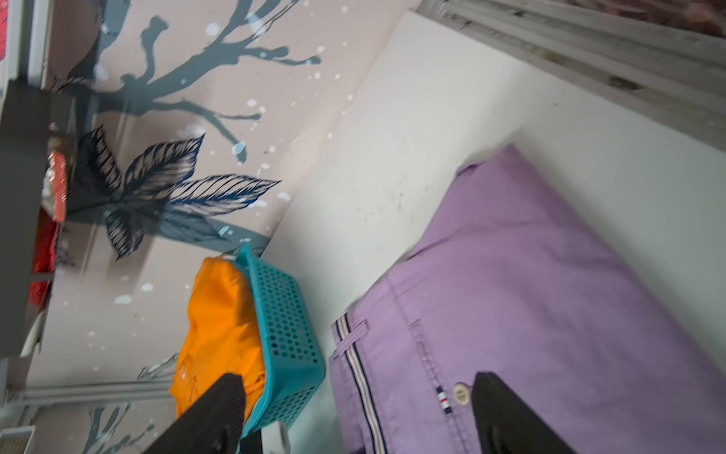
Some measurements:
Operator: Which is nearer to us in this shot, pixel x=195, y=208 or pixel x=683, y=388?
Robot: pixel x=683, y=388
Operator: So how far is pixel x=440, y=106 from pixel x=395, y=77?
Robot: 13.1 centimetres
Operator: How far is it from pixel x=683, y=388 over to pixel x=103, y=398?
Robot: 114.4 centimetres
